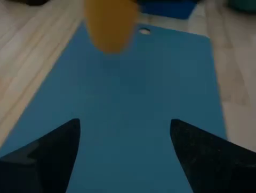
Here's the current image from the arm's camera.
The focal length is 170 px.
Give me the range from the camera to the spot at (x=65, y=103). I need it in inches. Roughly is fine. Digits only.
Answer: 10
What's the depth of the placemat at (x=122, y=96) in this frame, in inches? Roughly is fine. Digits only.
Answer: 10
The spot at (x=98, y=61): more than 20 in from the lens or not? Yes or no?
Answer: No.
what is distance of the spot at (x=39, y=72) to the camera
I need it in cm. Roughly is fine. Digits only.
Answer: 27
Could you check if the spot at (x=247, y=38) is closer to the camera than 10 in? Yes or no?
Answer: No.
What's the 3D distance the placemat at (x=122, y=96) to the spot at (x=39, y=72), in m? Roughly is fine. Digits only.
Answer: 0.14
